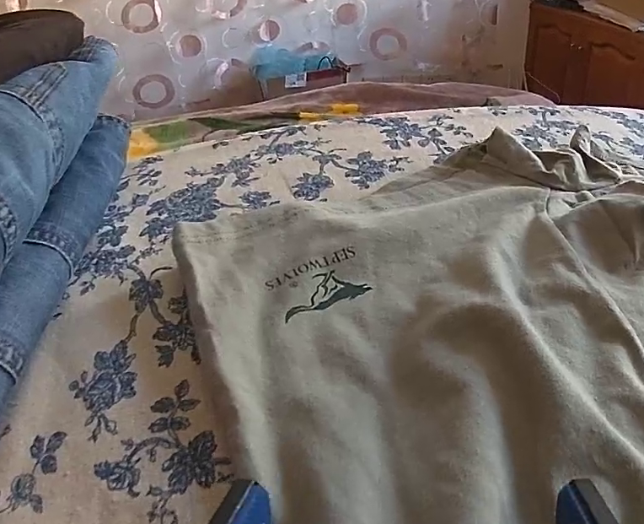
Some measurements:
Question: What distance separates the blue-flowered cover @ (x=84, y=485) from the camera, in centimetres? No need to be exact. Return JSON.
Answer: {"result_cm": 15}

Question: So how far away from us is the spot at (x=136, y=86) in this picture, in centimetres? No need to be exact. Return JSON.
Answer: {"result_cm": 188}

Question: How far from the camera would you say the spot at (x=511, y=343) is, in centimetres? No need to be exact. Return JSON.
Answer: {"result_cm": 17}

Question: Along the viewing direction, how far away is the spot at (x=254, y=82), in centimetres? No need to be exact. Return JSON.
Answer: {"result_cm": 198}

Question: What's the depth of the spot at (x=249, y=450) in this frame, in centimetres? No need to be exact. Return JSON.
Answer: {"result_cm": 15}

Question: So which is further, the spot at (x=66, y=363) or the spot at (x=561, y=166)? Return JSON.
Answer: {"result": "spot at (x=561, y=166)"}

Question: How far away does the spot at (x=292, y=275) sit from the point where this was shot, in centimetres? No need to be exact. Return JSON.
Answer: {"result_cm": 22}

